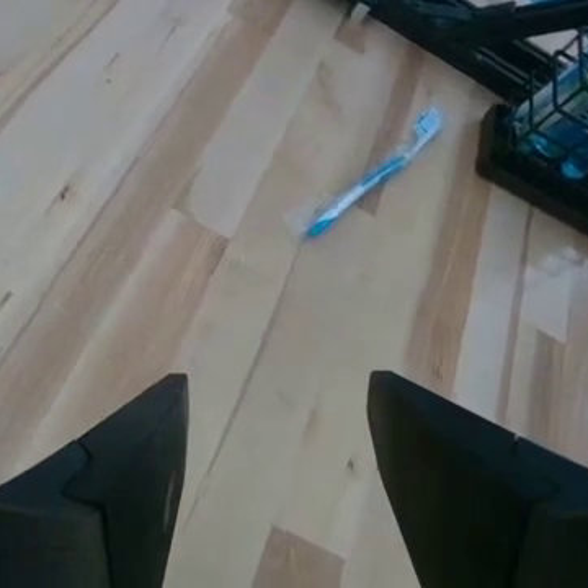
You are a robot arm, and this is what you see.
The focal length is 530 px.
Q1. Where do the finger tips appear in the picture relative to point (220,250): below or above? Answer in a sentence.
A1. The finger tips appear below point (220,250) in the picture.

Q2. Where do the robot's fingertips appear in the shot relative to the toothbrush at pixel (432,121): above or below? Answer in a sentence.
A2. In the shot, the robot's fingertips are below the toothbrush at pixel (432,121).

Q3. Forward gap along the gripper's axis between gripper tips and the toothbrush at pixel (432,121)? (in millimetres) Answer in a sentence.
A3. The gripper's remaining advance to be level with the toothbrush at pixel (432,121) is 375 mm.

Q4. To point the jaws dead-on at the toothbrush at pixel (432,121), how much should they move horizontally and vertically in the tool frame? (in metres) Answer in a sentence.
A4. The sideways and vertical offset from the gripper's axis to the toothbrush at pixel (432,121) is 0.153 m to the right and 0.044 m up.

